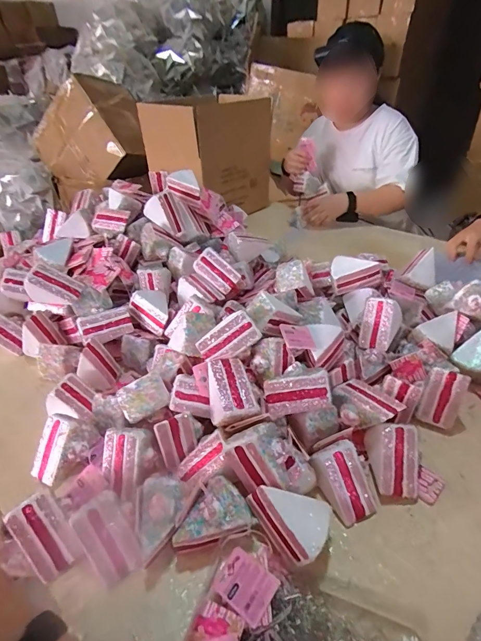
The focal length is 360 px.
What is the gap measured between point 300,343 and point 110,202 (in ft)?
2.171

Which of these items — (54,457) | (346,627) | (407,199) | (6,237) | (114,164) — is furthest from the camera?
(114,164)

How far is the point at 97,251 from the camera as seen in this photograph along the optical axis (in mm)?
768

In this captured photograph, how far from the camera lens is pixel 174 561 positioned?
1.394ft

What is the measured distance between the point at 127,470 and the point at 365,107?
1533 millimetres

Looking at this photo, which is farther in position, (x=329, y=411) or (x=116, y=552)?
(x=329, y=411)

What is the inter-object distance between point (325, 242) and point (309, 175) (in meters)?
0.310

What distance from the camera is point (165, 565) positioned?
42.2 centimetres

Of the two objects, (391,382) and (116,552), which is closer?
(116,552)

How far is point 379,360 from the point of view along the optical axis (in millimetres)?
612

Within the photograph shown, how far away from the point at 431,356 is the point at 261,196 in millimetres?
1039

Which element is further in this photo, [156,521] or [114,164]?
[114,164]

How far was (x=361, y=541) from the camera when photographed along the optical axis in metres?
0.436

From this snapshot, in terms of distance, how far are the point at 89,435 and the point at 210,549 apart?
24.2cm

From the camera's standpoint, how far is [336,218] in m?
1.237

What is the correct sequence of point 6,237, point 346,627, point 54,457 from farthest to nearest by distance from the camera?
point 6,237
point 54,457
point 346,627

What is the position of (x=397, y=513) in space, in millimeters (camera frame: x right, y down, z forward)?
(203, 249, 462)

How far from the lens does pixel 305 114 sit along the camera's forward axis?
233.1 centimetres

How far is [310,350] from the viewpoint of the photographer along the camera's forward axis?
1.786ft

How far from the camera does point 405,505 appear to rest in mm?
470

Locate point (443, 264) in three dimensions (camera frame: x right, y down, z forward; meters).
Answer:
(0.588, -0.164, 1.037)

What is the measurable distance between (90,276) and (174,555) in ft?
1.762

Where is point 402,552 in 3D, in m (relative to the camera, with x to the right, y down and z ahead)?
(0.191, 0.274, 0.422)
